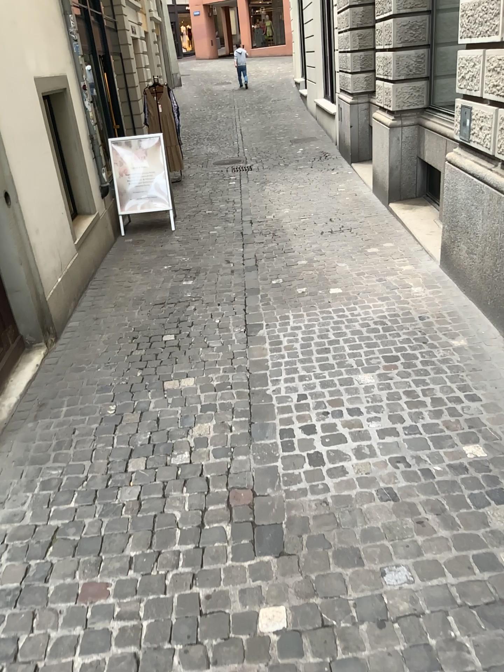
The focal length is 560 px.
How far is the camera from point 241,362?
3523mm

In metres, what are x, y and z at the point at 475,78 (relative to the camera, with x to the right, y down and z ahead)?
(1.43, -1.60, 3.57)

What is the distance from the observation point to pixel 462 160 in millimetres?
3859

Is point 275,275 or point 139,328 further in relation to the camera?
point 275,275

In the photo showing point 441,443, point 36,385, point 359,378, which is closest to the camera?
point 441,443

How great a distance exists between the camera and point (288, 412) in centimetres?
295

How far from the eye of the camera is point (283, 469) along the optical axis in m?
2.53

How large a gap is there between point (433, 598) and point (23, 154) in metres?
3.58

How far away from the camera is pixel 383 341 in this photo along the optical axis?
3.58m

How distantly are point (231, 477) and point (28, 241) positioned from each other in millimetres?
2170

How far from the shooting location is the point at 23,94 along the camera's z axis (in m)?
3.93

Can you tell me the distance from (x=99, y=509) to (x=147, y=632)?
2.22 ft

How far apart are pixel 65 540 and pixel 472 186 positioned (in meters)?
3.27

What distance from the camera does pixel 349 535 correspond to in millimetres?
2133

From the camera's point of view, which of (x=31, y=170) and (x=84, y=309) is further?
(x=84, y=309)

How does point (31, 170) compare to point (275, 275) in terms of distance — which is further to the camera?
point (275, 275)

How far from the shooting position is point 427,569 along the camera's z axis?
76.4 inches

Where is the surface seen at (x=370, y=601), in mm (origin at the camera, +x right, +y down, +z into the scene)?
(396, 905, 1855)

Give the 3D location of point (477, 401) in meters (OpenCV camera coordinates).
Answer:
(1.15, 0.37, 2.84)

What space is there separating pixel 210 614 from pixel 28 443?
1.46 meters

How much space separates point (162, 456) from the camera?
106 inches

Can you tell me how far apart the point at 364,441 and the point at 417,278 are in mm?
2237

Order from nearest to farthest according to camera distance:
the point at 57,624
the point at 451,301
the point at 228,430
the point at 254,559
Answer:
the point at 57,624 < the point at 254,559 < the point at 228,430 < the point at 451,301
